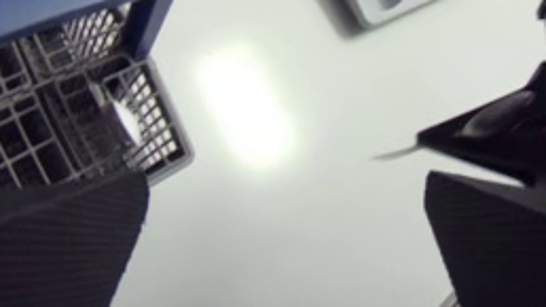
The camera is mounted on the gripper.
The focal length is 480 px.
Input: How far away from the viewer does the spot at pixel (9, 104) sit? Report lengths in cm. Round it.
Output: 22 cm
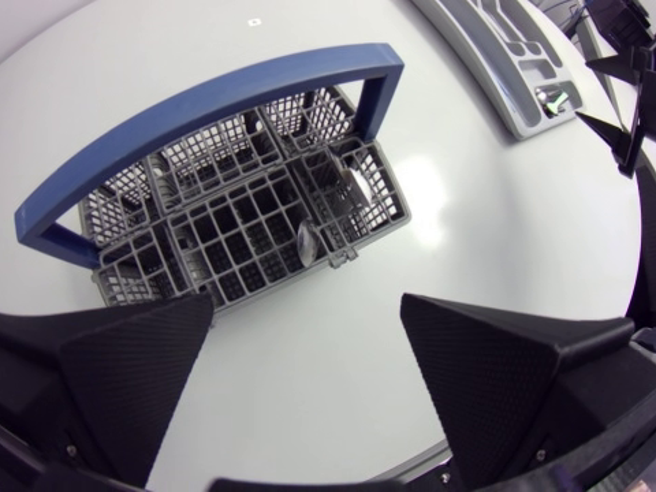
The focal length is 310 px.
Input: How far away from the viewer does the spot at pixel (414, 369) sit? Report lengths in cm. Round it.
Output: 32 cm
